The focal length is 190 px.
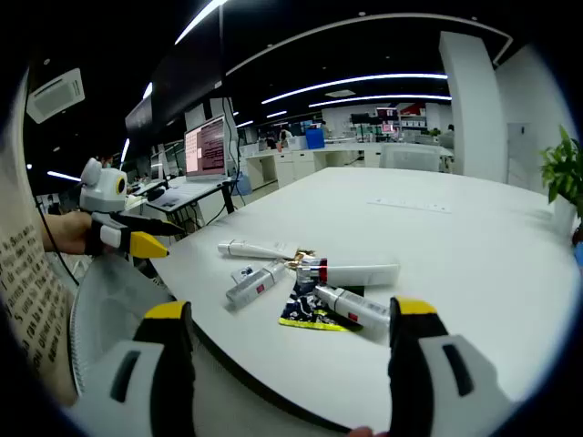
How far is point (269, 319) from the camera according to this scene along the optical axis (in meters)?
0.250

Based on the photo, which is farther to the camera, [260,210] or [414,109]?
[414,109]

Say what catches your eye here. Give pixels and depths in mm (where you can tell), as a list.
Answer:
- white tube (253, 248): 406 mm
- dark packet (309, 314): 245 mm
- red-banded tube (350, 273): 270 mm
- smaller bottle (353, 308): 208 mm
- clear bottle (250, 285)

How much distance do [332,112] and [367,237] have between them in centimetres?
594.9

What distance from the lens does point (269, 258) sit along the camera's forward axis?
40.2 centimetres

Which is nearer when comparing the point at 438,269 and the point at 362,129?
the point at 438,269

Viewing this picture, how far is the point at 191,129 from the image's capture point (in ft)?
2.335

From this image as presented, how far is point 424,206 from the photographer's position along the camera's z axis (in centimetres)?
49.0

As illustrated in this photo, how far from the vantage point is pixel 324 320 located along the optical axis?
230 mm

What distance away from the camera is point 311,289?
288 mm

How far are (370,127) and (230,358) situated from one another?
5612 mm

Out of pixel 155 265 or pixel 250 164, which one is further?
pixel 250 164

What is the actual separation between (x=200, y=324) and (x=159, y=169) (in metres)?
1.459

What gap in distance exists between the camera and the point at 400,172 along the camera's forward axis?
34.95 inches

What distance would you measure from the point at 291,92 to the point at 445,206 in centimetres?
526.6

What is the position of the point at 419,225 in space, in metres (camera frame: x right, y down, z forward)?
(0.327, 0.021, 0.403)

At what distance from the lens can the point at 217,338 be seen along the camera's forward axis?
0.222m

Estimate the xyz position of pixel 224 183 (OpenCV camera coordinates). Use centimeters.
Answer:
(-22.5, -11.6, 62.4)
